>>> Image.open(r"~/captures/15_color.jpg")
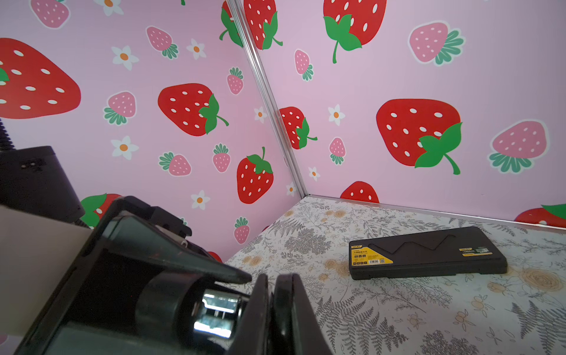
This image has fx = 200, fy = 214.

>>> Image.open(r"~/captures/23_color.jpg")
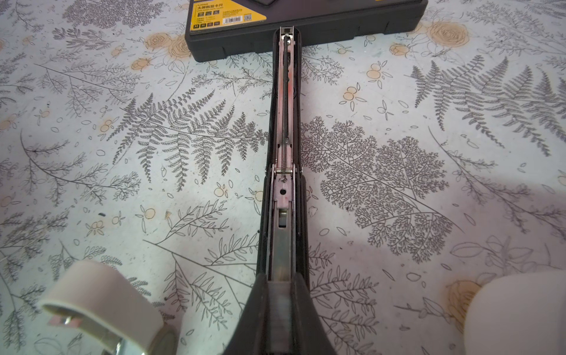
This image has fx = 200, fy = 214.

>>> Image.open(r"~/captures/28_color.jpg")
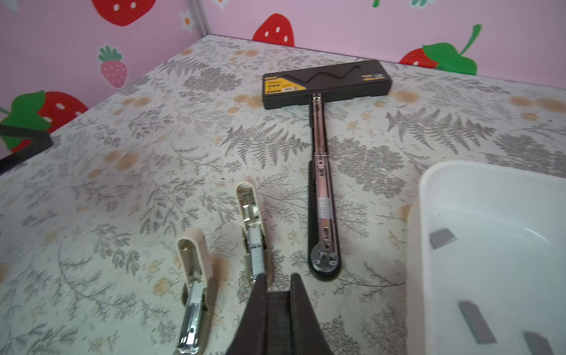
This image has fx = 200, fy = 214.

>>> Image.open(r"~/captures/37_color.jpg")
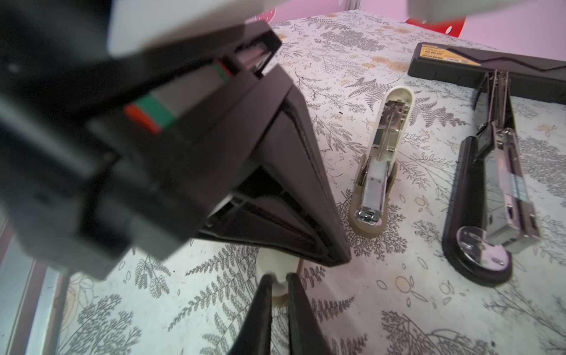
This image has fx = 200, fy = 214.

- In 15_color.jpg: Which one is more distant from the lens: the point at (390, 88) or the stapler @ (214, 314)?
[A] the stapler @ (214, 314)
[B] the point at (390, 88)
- [B]
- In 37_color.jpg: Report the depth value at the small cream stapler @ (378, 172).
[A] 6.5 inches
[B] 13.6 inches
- [A]
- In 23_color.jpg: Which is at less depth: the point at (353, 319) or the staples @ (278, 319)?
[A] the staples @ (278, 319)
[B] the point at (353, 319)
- [A]
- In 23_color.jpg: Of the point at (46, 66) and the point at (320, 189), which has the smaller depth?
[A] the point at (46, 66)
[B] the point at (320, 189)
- [B]
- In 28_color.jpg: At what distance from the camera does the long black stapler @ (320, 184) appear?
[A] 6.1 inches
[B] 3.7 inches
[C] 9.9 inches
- [C]
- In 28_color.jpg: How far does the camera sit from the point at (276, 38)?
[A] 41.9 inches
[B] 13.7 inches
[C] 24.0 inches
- [C]
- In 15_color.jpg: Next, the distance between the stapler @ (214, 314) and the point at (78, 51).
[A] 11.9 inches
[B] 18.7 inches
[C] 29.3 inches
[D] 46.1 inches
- [C]
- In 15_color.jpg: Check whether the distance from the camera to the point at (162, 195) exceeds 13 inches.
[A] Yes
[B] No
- [A]
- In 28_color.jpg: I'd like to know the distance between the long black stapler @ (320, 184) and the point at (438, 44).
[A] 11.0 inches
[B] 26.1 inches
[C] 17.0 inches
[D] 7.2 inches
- [C]
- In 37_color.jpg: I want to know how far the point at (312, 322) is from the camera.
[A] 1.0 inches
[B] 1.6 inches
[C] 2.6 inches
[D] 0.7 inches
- [C]
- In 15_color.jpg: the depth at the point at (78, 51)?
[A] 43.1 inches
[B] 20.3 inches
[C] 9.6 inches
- [B]
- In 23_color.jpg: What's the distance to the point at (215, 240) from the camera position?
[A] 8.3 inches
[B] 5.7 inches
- [B]
